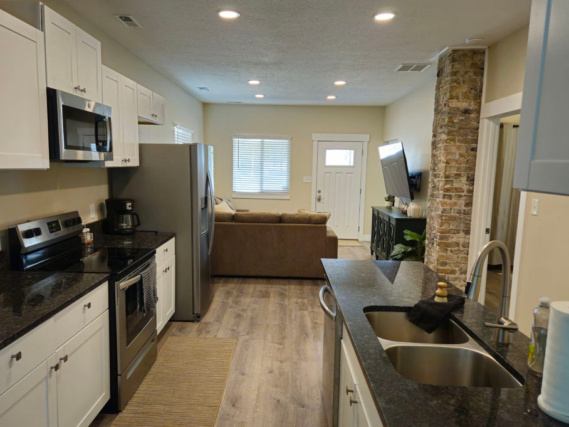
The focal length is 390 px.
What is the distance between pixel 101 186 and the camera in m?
3.50

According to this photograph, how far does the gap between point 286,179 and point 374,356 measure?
22.0ft

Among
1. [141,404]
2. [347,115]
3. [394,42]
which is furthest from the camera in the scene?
[347,115]

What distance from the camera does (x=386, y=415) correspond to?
1.04m

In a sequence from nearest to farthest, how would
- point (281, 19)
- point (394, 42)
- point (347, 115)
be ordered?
point (281, 19) → point (394, 42) → point (347, 115)

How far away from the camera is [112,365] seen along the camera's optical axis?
2.34m

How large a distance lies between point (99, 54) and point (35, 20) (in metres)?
0.71

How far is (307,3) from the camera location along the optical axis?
9.09 ft

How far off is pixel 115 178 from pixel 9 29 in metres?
2.03

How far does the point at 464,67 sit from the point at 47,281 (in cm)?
394

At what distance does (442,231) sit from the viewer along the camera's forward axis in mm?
4025

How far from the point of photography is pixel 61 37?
86.0 inches

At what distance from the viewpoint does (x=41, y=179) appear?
2621mm

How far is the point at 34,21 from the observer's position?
2.00 meters

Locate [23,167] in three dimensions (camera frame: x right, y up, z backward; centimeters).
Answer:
(-127, 22, -187)

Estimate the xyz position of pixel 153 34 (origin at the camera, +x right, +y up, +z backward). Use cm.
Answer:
(-117, 161, -348)

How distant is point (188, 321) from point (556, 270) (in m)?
3.16

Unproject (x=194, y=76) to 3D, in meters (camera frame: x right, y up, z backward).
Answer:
(-1.20, 1.83, -5.19)

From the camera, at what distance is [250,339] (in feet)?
11.5

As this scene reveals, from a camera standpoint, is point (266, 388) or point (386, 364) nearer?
point (386, 364)

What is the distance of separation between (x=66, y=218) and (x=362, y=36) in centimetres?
283

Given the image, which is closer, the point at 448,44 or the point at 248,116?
the point at 448,44

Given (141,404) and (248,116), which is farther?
(248,116)
